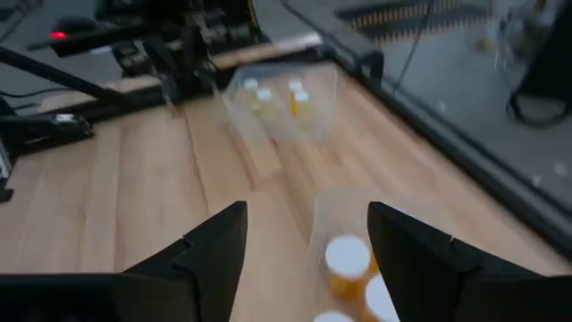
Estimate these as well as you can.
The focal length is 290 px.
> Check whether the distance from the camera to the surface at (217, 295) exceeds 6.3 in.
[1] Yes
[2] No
2
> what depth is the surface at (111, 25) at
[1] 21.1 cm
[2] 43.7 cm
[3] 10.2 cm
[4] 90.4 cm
4
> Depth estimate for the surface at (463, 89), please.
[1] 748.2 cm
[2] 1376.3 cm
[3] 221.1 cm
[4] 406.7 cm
3
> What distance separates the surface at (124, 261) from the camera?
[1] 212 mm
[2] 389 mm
2
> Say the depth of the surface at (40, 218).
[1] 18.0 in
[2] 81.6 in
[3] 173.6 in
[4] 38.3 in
1
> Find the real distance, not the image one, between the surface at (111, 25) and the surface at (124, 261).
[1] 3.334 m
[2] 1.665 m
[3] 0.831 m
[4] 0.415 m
3
